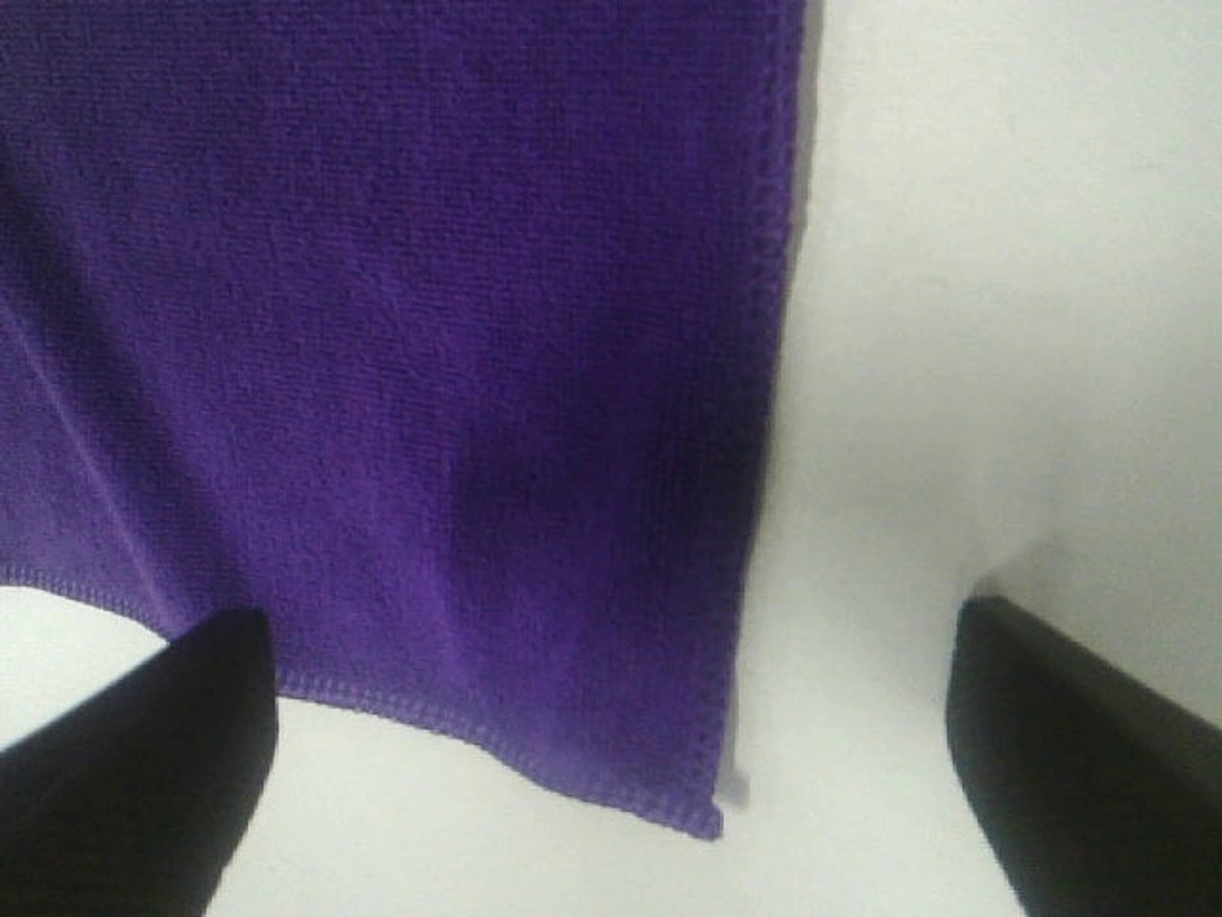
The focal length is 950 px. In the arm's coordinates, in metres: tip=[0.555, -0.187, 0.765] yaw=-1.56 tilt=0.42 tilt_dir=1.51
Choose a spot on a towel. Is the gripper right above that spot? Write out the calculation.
Towel: pixel (392, 291)
Going straight down, the gripper lands at: (672, 592)
Gap right in the image ≈ -0.047 m
Gap up in the image ≈ 0.041 m
Image right, in the arm's axes = (cos(yaw), sin(yaw)) = (cos(-1.56), sin(-1.56)) = (0.011, -1.000)
Image up, in the arm's axes = (-sin(yaw), cos(yaw)) = (1.000, 0.011)
Move = gap right × image right + gap up × image up = -0.047 × (0.011, -1.000) + 0.041 × (1.000, 0.011) = (0.040, 0.047) m
New position = tip + move = (0.555, -0.187) + (0.040, 0.047) = (0.595, -0.140) m
Length of the move = √(0.040² + 0.047²) = 0.062 m
Lined up (within 0.02 m)? 0.062 ≥ 0.02, so no
